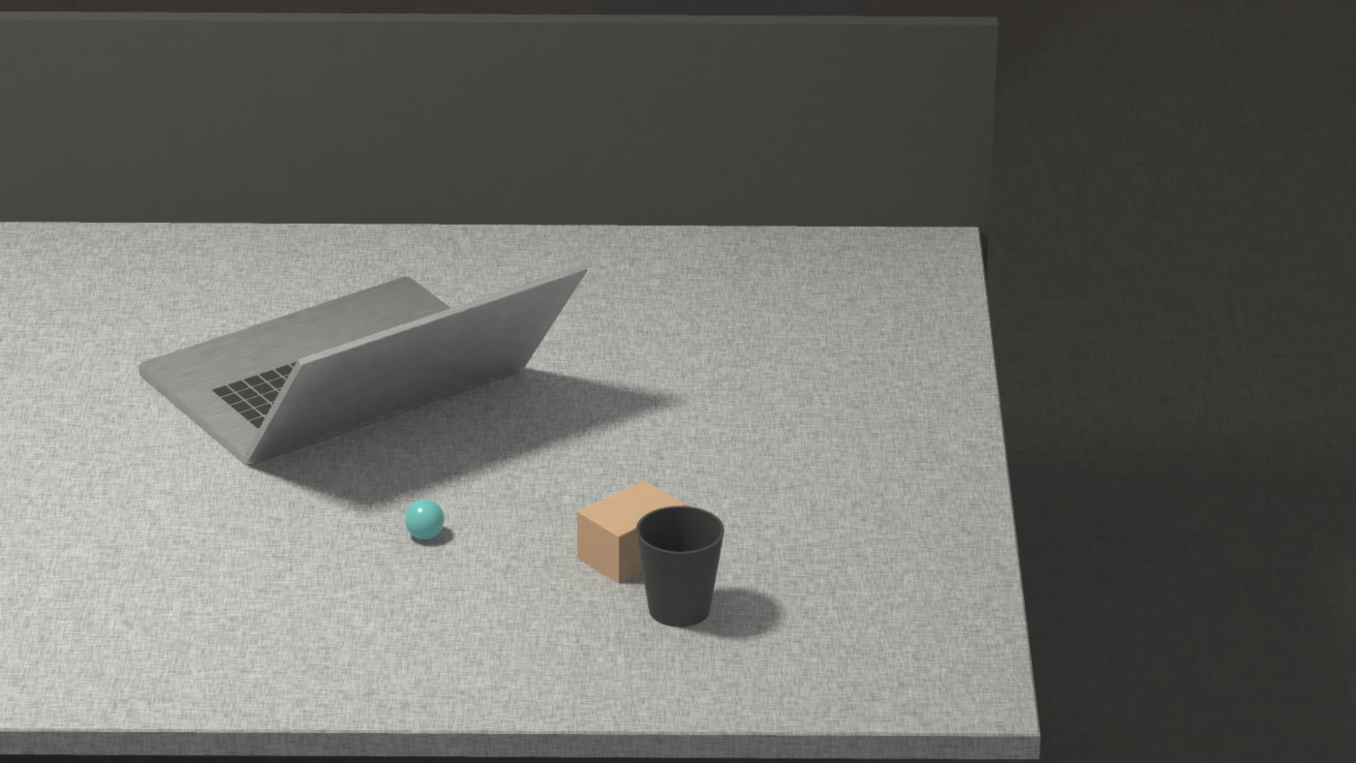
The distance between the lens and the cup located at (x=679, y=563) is four hundred thirty-two centimetres.
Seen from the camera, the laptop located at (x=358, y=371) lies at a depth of four hundred fifty-four centimetres.
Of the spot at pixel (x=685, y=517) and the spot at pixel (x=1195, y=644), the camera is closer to the spot at pixel (x=685, y=517).
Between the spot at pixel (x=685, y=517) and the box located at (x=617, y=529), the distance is seven centimetres.
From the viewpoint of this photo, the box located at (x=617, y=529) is four hundred forty-two centimetres away.
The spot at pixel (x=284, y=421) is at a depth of four hundred fifty-six centimetres.
